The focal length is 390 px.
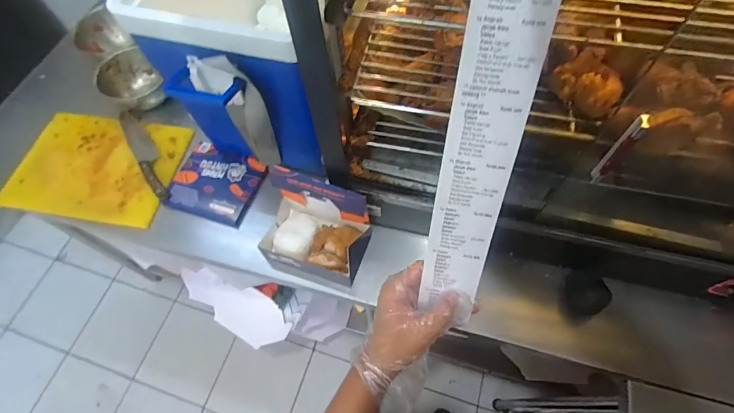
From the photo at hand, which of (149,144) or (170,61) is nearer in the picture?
(170,61)

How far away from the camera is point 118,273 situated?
1.54 m

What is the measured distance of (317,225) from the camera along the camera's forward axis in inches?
27.95

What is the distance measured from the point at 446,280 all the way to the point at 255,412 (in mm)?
1201

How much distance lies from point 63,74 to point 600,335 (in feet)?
4.24

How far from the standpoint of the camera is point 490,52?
0.27 metres

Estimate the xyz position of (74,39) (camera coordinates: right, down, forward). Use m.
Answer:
(-0.686, -0.392, 0.908)

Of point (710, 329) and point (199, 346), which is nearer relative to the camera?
point (710, 329)

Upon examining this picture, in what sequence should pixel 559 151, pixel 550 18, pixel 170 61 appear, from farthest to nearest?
pixel 170 61
pixel 559 151
pixel 550 18

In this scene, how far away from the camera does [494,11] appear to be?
10.17 inches

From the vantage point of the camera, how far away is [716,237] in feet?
1.82

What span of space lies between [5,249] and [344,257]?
1.62m

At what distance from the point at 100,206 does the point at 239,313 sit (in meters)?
0.46

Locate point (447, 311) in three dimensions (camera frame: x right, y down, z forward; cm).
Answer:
(7.8, 10.1, 37.5)

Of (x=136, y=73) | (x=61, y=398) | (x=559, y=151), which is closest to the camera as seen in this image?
(x=559, y=151)

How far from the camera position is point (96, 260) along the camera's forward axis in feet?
5.09

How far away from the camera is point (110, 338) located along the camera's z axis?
1.40 metres

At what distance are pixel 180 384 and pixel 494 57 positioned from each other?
147.8cm

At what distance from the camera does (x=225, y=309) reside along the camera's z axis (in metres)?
1.08

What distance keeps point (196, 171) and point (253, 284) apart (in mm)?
314

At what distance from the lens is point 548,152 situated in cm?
55.0

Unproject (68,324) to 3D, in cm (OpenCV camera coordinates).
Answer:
(-110.5, 43.6, 143.6)

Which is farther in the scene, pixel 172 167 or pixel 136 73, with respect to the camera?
pixel 136 73
